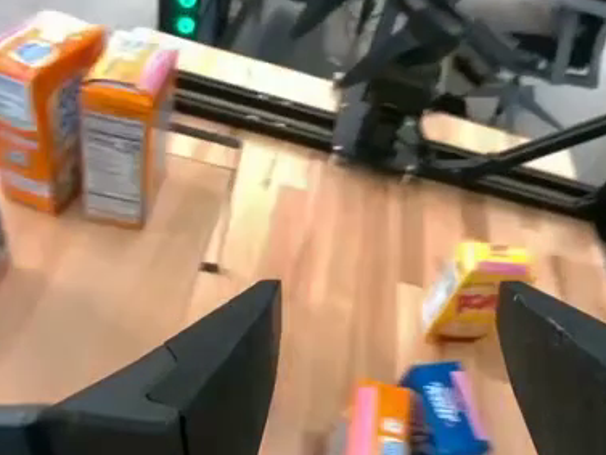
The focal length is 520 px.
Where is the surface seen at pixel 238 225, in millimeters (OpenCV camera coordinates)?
(-74, -2, 623)

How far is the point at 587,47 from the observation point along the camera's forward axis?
190.2 centimetres

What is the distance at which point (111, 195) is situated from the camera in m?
0.375

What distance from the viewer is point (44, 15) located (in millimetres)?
342

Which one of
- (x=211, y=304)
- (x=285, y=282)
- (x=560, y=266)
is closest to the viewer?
(x=211, y=304)

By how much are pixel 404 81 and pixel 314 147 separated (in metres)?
0.171

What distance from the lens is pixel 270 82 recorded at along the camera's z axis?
2.690 ft

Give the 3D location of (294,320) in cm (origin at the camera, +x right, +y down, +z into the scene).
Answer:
(-0.7, 9.7, 55.1)

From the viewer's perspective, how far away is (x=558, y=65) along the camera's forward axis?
1971 mm

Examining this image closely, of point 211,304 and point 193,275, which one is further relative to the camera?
point 211,304

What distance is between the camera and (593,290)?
67.5cm

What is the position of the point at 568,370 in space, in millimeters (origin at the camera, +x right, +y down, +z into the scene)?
(40, 22, 76)

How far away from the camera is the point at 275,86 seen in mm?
819

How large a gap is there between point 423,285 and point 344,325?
0.121 meters

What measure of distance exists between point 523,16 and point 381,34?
1868 millimetres

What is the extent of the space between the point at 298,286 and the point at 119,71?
0.324 meters

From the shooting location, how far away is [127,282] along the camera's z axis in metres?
0.372

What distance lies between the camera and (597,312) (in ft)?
2.128

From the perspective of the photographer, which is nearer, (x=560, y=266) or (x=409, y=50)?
(x=409, y=50)

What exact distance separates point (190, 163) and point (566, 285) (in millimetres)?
514

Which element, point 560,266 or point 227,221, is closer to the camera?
point 227,221

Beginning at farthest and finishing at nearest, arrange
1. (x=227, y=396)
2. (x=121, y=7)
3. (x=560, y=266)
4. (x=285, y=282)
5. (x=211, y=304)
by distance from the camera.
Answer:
1. (x=121, y=7)
2. (x=560, y=266)
3. (x=285, y=282)
4. (x=211, y=304)
5. (x=227, y=396)

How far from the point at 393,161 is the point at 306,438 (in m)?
0.406
